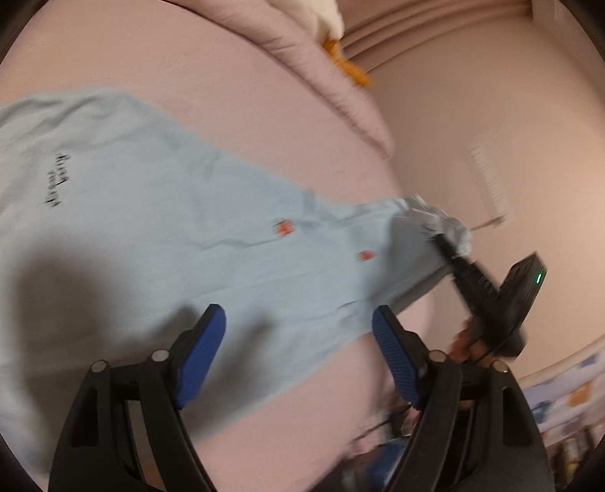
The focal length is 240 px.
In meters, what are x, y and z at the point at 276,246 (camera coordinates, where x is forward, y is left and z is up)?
(0.210, 0.023, -0.001)

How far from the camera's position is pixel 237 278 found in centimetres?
17.0

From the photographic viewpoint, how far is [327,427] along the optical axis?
0.644 feet

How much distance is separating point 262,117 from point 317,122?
0.179 metres

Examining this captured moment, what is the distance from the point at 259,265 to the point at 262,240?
0.022 meters

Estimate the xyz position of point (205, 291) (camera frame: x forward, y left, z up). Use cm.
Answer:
(14.6, 6.4, -3.0)

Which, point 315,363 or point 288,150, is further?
point 288,150

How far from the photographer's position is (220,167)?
0.178 metres

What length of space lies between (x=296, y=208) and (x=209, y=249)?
114mm

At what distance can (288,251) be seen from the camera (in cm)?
22.0

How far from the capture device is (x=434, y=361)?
0.068 metres

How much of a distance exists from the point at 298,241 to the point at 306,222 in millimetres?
28

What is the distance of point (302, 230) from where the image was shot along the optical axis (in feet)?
0.800

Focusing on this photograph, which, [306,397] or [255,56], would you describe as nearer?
[306,397]

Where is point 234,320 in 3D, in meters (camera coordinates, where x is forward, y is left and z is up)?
(0.158, 0.048, -0.053)

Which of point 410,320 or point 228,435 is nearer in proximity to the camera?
point 228,435

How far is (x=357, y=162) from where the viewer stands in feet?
1.703

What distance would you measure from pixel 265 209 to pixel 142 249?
116 mm

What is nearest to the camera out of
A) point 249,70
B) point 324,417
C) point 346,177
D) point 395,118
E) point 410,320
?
point 324,417

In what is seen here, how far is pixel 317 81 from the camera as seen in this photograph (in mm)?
446

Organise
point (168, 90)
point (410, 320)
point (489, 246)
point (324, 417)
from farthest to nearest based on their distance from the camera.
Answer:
point (489, 246) → point (410, 320) → point (324, 417) → point (168, 90)

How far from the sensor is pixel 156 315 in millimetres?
113

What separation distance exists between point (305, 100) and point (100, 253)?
45.3cm
